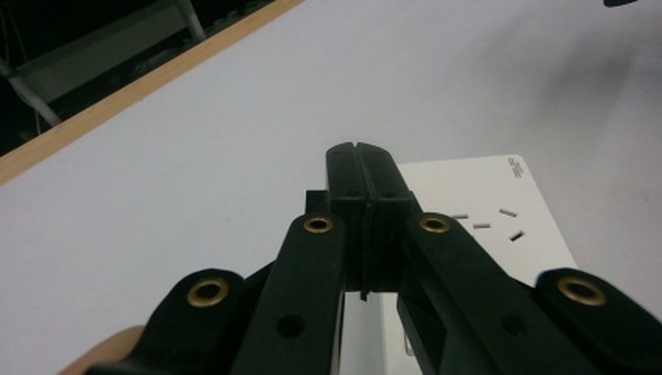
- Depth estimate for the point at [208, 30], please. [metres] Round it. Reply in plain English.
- Its depth is about 2.22 m.
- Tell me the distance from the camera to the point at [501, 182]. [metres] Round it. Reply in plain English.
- That's 0.18 m.
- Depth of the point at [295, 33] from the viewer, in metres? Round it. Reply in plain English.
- Its depth is about 0.42 m.
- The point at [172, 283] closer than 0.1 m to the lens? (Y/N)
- N
